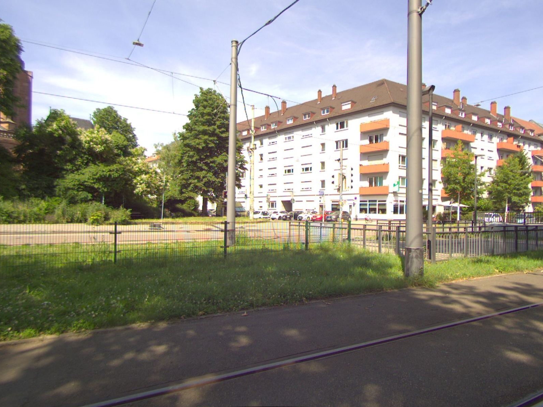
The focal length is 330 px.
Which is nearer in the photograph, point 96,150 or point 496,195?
point 96,150

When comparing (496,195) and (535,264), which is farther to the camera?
(496,195)

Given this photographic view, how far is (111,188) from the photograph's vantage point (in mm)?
30435

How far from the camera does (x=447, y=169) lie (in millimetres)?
36869

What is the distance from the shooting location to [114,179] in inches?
1166

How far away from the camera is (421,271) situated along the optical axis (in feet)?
23.9

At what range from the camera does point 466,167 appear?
36014 millimetres

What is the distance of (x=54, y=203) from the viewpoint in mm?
27093

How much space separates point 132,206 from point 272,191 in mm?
31516

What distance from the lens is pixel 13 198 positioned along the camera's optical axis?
28322 mm

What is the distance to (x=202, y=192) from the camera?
4077cm

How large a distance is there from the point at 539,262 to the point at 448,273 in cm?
377

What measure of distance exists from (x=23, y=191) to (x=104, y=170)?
26.5 feet

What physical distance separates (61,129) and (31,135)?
3.94 meters

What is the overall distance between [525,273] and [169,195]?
3722 cm

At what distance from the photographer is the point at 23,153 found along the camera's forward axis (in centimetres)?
3316

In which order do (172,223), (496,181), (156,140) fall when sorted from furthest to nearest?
(156,140) > (496,181) > (172,223)

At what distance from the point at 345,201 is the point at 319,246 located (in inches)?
1616

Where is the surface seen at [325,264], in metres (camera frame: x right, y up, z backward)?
(1.28, -1.39, -7.94)

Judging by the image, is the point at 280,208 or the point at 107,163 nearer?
the point at 107,163

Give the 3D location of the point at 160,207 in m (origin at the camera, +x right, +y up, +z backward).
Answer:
(-12.79, -0.39, -38.36)

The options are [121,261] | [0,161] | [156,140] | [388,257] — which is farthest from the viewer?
[156,140]

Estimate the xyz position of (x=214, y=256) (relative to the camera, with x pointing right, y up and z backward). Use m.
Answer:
(-1.45, -1.31, -8.51)
